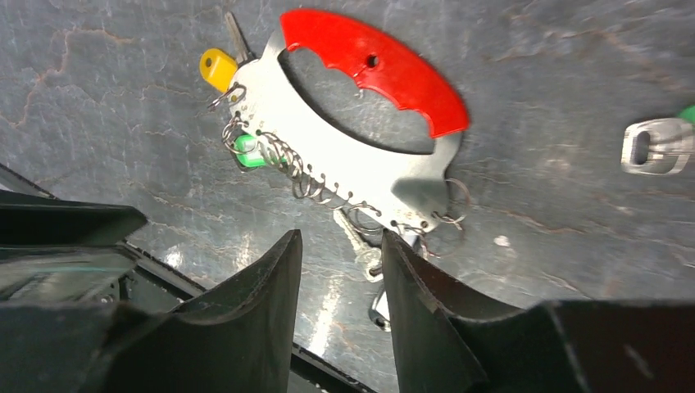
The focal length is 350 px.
Would a line sliding down from the top of the photo reach the yellow tag located at [218, 65] before the key located at [368, 253]?
yes
If someone at the camera is told to take the leftmost of the two, which do they pick, the key located at [368, 253] or the yellow tag located at [218, 65]?
the yellow tag
Which way would a fan aimed from the yellow tag located at [218, 65] at the key located at [368, 253] push the air, left or right as seen by the camera?
right
